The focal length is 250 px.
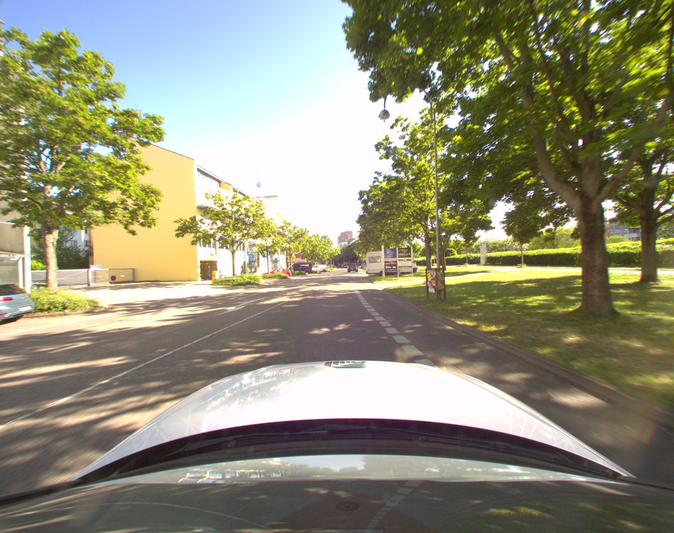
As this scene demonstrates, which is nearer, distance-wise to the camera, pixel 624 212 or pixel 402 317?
pixel 402 317

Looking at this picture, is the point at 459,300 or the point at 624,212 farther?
the point at 624,212

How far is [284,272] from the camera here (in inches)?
1459

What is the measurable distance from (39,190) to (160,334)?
1190 centimetres

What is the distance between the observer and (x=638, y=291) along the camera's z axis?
388 inches

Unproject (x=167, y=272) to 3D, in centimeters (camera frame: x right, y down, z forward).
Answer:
(-2107, 90, 3055)

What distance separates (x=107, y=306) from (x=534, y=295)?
741 inches

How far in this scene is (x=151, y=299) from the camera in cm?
1519

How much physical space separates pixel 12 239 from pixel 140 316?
546 inches

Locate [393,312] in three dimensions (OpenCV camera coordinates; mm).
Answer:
(1675, 1517, 8092)

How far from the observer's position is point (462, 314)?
23.3 ft

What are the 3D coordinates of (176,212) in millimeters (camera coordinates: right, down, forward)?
(-19861, -6239, 30353)

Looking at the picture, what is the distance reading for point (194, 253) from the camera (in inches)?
1187

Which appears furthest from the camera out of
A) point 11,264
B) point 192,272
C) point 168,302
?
point 192,272

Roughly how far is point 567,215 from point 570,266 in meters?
10.1

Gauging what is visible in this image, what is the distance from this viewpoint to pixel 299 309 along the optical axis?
9.04m

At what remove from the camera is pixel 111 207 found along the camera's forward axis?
1343 cm

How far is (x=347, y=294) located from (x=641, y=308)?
10335 mm

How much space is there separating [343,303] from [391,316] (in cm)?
305

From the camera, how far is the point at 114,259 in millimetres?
31296

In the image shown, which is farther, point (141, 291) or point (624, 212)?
point (141, 291)

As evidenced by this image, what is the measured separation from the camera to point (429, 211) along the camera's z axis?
14.2 metres

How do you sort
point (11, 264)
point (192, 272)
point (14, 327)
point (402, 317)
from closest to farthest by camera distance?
point (402, 317) < point (14, 327) < point (11, 264) < point (192, 272)
